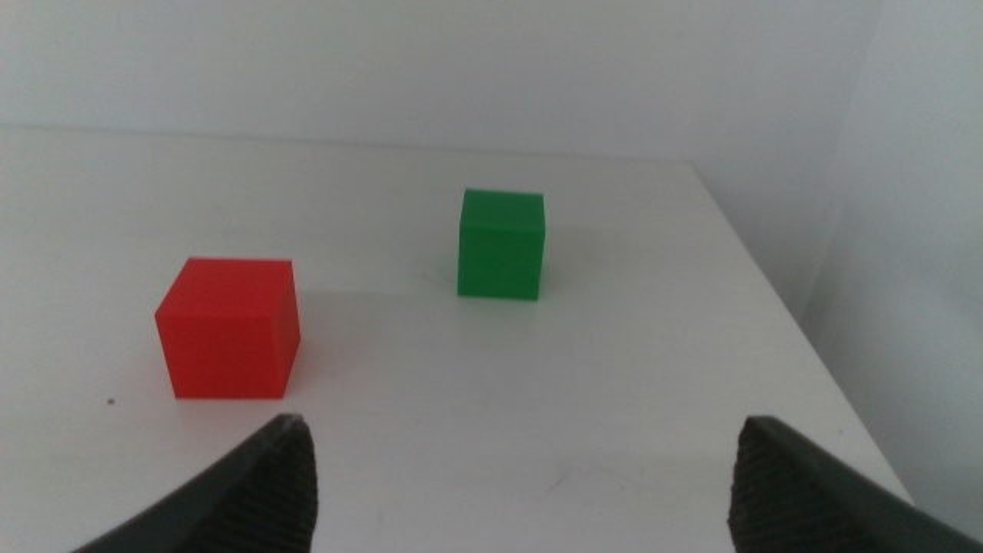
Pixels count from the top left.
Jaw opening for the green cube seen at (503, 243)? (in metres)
0.050 m
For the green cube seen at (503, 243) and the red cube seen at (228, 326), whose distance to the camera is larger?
the green cube
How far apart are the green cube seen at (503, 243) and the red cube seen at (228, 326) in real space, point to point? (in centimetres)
16.5 cm
